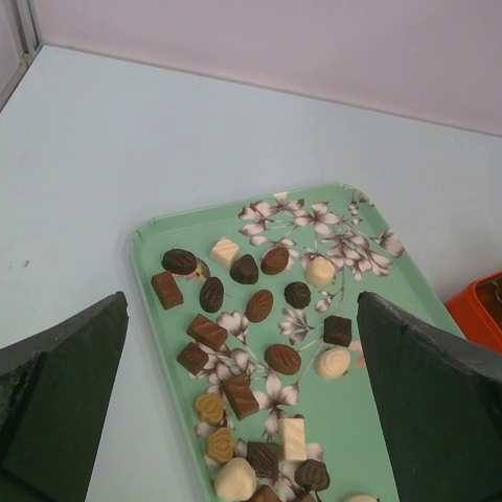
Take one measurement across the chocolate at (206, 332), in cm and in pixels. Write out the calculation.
True size ~ 3.4 cm
Endpoints: (191, 323), (223, 342)
Apparent size = sqrt((223 - 191)**2 + (342 - 323)**2) = 37 px
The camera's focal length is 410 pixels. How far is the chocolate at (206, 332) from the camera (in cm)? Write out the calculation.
Depth = focal length * true size / apparent size = 410 * 3.4 / 37 = 37.7 cm
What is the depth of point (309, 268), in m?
0.450
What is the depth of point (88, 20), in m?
0.602
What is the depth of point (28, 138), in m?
0.494
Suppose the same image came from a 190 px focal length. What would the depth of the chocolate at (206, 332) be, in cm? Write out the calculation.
Depth = focal length * true size / apparent size = 190 * 3.4 / 37 = 17.5 cm
